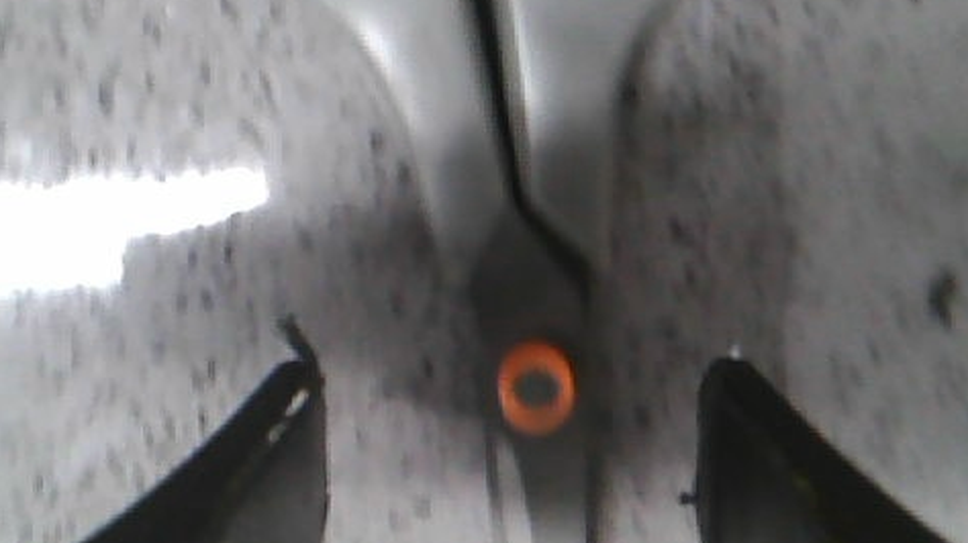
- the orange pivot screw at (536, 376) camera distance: 13.8 centimeters
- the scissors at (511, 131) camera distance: 13.4 centimeters
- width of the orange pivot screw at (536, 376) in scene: 1.0 centimeters
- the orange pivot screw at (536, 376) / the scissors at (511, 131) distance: 3.4 centimeters
